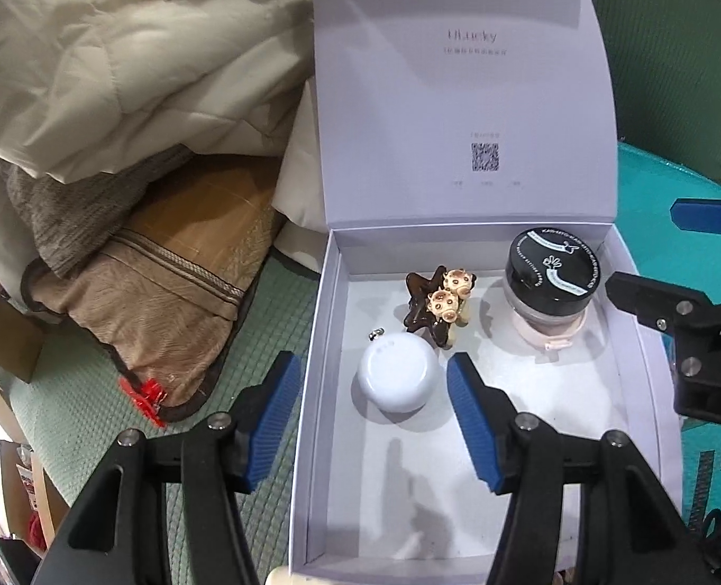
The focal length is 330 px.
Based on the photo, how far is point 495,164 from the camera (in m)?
0.212

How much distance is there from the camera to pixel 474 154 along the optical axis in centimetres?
21.2

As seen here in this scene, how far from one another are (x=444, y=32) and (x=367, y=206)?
0.152 m

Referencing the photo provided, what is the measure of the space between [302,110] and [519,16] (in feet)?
0.627

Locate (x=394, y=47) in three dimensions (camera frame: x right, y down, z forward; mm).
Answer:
(23, -179, 188)

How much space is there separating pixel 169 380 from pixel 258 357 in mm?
93

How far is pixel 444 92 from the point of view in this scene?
19.7cm

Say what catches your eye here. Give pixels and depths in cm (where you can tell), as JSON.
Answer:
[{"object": "black-lidded powder jar", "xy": [551, 276]}, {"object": "open lavender gift box", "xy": [641, 371]}, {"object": "white round case", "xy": [396, 379]}, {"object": "box lid", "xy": [464, 91], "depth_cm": 19.3}, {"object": "brown cushion", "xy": [163, 291], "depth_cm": 25.9}, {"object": "cream quilt", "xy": [120, 64]}]

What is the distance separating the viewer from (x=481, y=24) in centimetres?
16.6

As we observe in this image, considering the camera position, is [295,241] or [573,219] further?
[295,241]

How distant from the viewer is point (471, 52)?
0.179m

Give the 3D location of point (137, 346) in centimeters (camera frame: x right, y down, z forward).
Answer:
(-20.4, 5.2, 24.4)

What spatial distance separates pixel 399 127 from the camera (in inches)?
8.44

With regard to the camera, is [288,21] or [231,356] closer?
[288,21]

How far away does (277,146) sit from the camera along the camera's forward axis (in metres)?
0.282

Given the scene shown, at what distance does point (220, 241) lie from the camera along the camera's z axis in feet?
0.926

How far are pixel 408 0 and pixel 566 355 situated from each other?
296 millimetres
